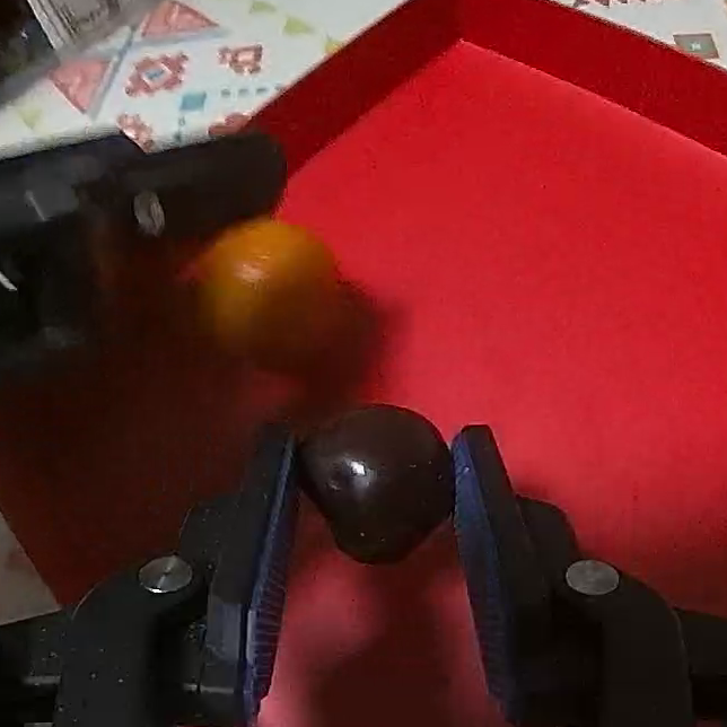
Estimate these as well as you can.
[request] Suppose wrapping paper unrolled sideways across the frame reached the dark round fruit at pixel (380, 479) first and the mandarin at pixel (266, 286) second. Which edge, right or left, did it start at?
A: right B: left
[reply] A
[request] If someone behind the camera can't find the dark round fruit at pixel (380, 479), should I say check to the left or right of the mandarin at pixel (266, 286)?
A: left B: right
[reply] B
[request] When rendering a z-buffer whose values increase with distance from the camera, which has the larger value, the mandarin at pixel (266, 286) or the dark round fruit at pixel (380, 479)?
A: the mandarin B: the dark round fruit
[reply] A
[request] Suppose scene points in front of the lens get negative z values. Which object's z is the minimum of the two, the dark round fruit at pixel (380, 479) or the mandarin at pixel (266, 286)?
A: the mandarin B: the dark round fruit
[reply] A
